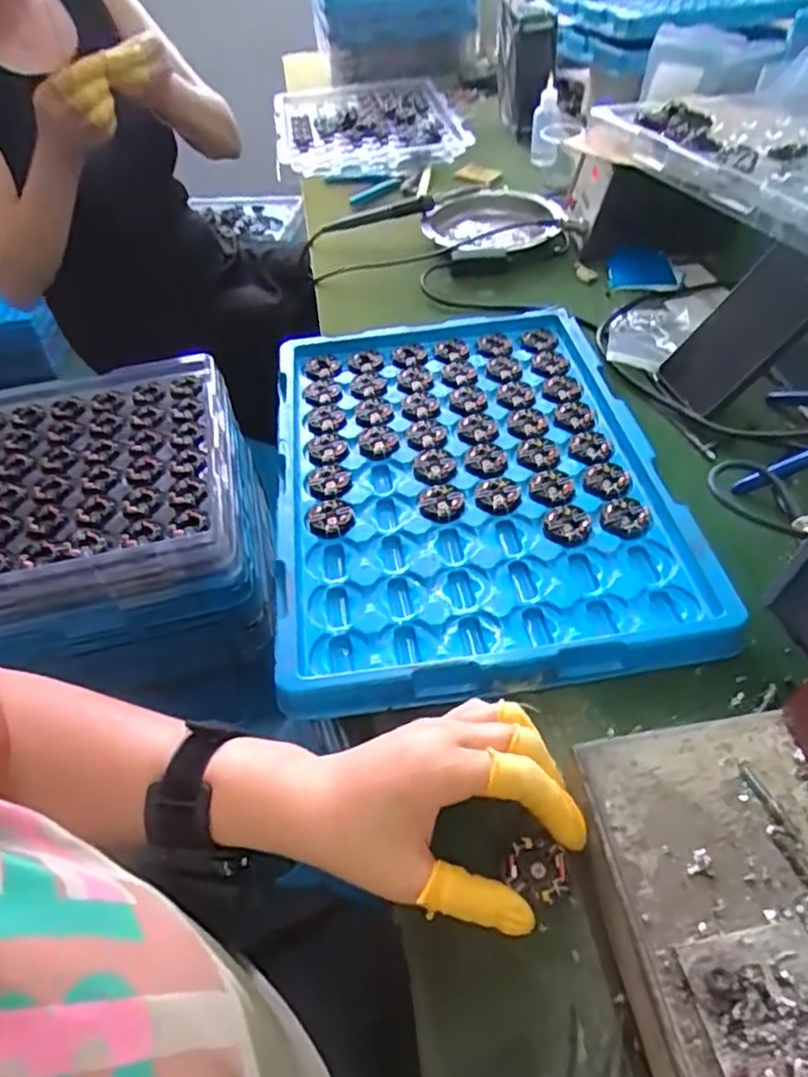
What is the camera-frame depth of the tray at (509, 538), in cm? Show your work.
Edges: (276, 607), (746, 607)
True span parallel to the image plane ≈ 35.7 cm
Span in pixels = 746 - 276 = 470 px
Focal length ≈ 680 px
Depth = focal length * true span / span in pixels = 680 * 35.7 / 470 = 51.7 cm
